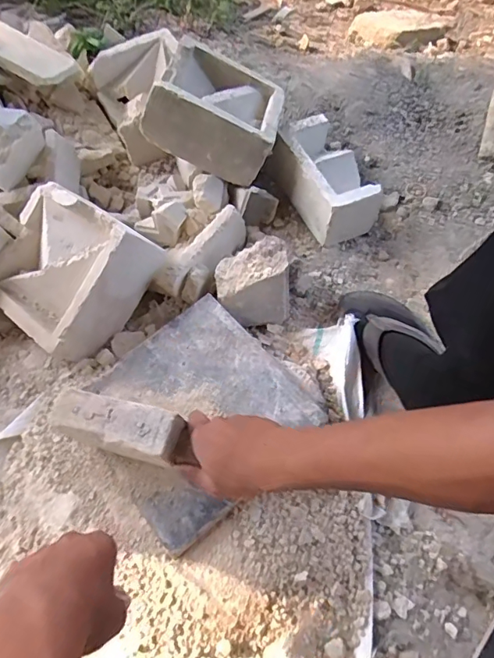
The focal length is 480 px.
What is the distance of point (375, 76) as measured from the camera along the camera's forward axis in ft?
3.39

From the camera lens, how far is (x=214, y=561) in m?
0.55

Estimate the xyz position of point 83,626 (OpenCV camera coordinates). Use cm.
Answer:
(-9.6, 17.5, 28.8)

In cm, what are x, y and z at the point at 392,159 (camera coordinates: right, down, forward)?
(27.6, -32.1, 90.3)

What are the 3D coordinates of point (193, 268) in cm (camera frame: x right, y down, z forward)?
(-7.9, -9.0, 71.9)

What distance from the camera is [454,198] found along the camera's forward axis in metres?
0.85

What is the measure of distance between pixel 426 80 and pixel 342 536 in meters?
0.96

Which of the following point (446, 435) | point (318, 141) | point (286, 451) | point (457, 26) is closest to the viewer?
point (446, 435)

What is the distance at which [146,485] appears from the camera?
584 millimetres

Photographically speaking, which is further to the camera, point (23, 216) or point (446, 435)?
point (23, 216)

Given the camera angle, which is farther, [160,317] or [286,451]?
[160,317]

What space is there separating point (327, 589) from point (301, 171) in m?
0.60

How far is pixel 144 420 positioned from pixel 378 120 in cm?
77.5

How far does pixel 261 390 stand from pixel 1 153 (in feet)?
1.70

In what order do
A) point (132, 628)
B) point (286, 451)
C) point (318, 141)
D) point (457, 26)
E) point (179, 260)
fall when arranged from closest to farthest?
1. point (286, 451)
2. point (132, 628)
3. point (179, 260)
4. point (318, 141)
5. point (457, 26)

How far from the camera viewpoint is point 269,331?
0.74m

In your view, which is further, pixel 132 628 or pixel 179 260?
pixel 179 260

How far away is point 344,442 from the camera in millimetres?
386

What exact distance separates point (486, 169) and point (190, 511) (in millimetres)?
765

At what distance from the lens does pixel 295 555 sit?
0.56 metres

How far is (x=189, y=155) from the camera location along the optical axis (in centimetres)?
78.1

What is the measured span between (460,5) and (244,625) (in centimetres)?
177.3

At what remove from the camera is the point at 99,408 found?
51.5cm
